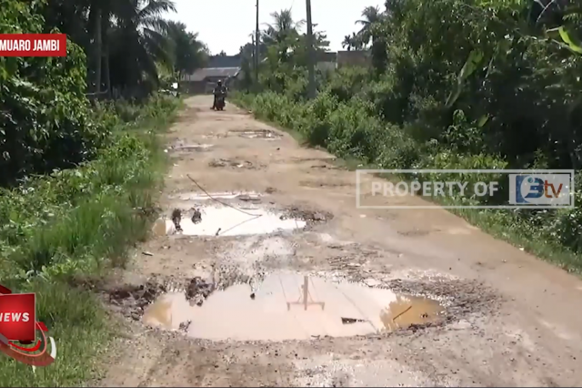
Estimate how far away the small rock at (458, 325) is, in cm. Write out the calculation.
Endpoints: (448, 325), (471, 323)
Physical size ~ 18.2 cm
Size in the image = sqrt((471 - 448)**2 + (325 - 323)**2) = 23 px
Focal length ~ 660 px
Distance from the camera = focal length * physical size / size in the image = 660 * 18.2 / 23 = 522.3 cm
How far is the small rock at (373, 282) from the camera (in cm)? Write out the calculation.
Endpoints: (363, 281), (381, 283)
Physical size ~ 17.2 cm
Size in the image = sqrt((381 - 363)**2 + (283 - 281)**2) = 18 px
Distance from the camera = focal length * physical size / size in the image = 660 * 17.2 / 18 = 630.7 cm
